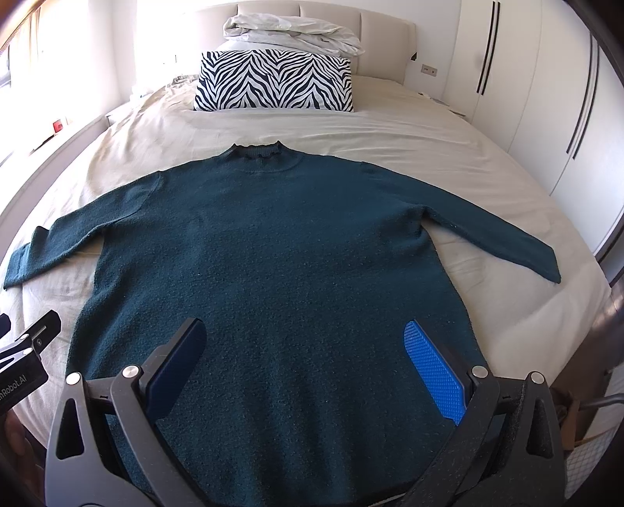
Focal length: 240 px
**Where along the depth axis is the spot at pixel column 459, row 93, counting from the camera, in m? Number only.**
1.515

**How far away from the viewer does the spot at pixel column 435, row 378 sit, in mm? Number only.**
82

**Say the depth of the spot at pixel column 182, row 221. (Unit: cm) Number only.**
38.6

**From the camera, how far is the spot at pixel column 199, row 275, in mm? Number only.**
321

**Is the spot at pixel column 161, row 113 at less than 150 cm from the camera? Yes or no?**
yes

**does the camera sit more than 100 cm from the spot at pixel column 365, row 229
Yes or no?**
no

